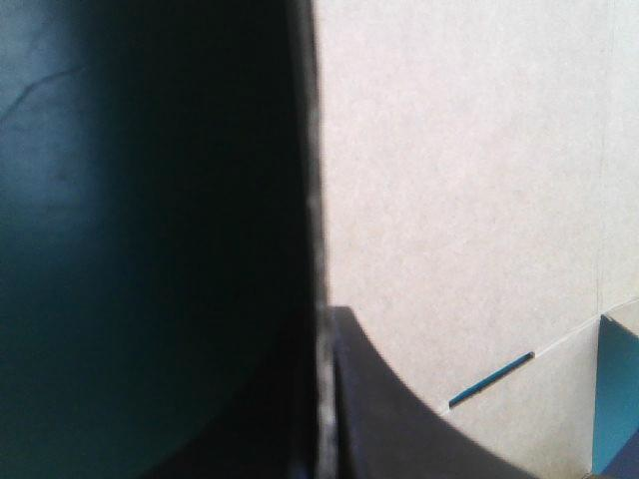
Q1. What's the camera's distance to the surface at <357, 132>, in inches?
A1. about 7.1 in

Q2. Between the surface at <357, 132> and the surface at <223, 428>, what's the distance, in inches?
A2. about 5.1 in

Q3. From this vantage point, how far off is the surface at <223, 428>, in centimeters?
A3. about 7.0 cm

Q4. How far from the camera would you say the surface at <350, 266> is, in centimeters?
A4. about 18.1 cm

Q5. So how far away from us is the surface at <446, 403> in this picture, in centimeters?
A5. about 22.3 cm

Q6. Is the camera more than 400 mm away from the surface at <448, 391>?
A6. nope

